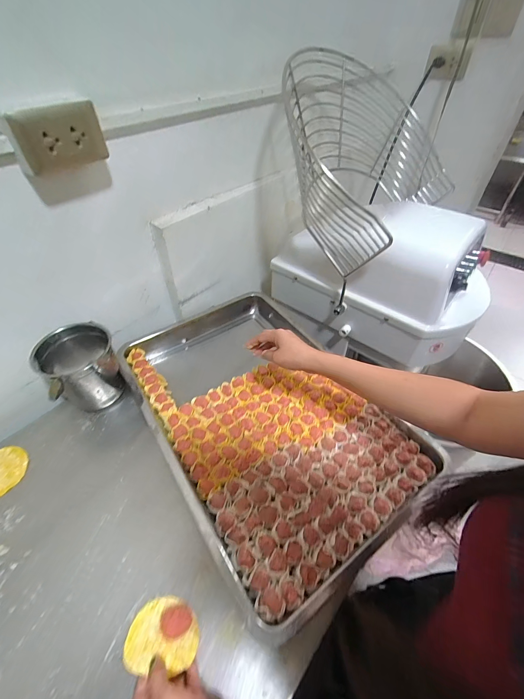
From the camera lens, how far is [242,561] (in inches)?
16.17

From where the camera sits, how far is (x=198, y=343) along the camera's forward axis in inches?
29.05

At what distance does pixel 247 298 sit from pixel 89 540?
1.911 ft

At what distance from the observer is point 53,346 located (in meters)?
0.565

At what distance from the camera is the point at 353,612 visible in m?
1.014

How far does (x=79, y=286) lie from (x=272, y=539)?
2.146 ft

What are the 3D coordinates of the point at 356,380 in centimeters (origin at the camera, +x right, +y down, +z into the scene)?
(13.8, 4.6, 44.6)

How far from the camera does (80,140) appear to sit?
44.6 centimetres

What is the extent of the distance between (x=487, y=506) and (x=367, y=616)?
1.102 metres

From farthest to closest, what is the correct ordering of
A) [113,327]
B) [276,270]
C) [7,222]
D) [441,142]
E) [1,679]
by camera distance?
[441,142]
[276,270]
[113,327]
[7,222]
[1,679]

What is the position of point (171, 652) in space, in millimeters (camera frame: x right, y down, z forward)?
(-106, 353, 353)

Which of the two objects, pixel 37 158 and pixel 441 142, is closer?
pixel 37 158

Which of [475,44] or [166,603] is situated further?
[475,44]

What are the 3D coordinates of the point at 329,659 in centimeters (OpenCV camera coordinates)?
(20.5, 93.7, 91.6)

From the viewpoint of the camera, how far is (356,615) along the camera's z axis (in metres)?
1.009

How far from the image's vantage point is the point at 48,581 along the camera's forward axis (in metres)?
0.421

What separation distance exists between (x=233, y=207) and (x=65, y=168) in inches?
14.65

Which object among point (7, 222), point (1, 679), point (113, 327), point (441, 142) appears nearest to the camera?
point (1, 679)

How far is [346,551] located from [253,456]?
0.189 meters

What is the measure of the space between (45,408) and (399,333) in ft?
2.599

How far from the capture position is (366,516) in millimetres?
453

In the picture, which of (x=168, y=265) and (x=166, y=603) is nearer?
(x=166, y=603)

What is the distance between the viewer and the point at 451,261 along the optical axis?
0.912m
